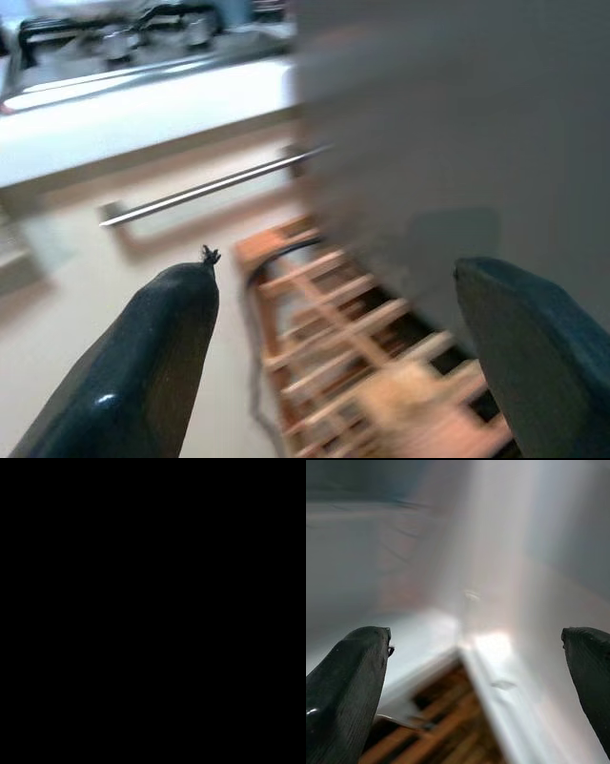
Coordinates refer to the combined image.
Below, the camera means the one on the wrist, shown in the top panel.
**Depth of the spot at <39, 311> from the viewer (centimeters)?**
~32.7 cm.

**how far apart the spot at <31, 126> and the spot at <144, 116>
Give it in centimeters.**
~7.2 cm.

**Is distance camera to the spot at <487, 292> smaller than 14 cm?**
Yep.

